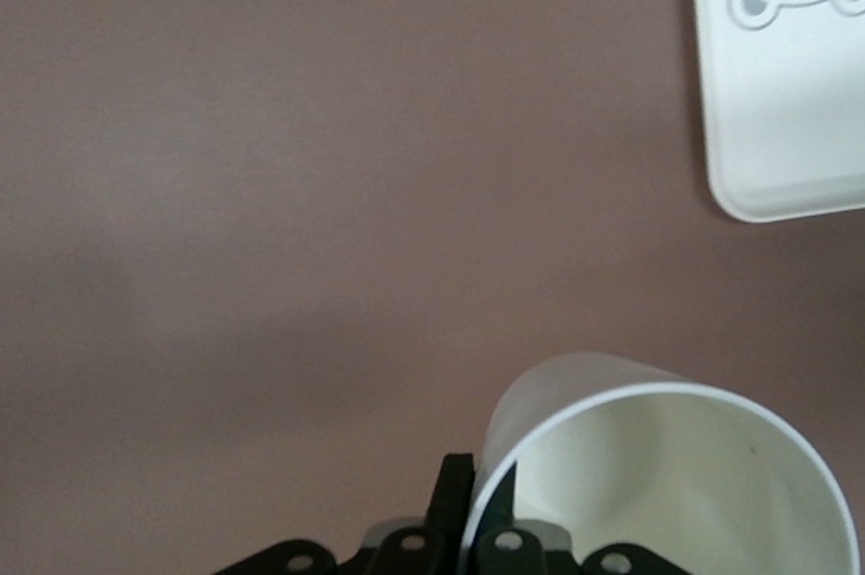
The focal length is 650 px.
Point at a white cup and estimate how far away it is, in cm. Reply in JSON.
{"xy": [633, 453], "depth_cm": 20.2}
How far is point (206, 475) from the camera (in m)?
0.448
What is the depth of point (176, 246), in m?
0.413
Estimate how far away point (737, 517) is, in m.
0.177
